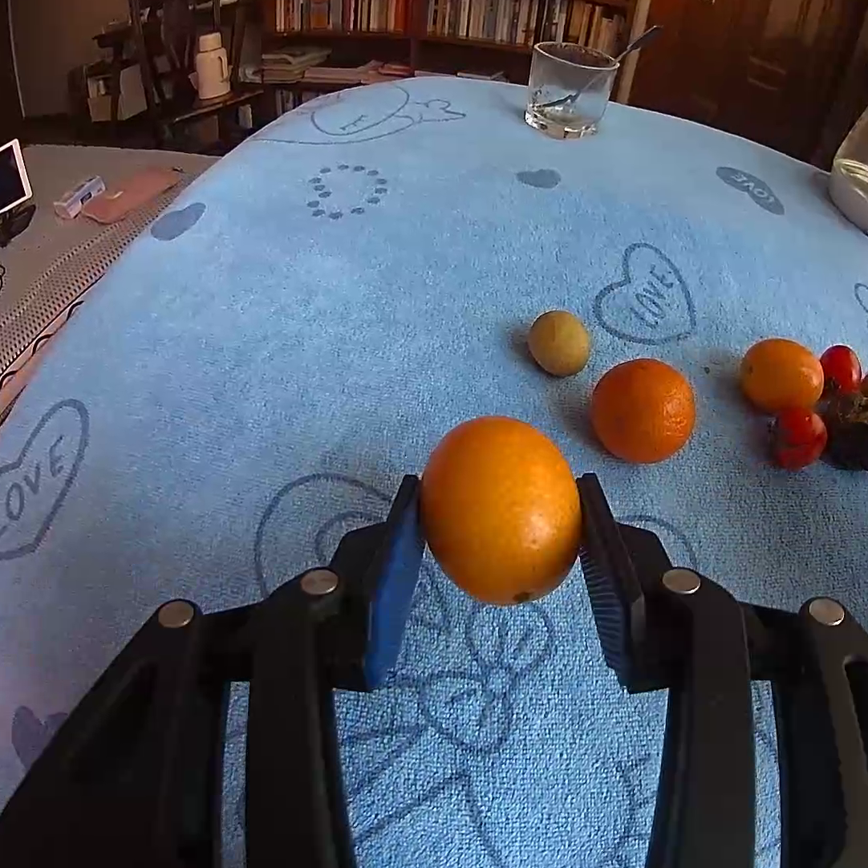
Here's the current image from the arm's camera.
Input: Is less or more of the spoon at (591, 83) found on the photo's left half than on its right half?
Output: Less
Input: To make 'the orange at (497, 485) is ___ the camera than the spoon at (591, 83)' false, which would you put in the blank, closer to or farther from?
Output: Farther from
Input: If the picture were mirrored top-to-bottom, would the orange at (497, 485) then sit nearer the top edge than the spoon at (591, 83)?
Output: Yes
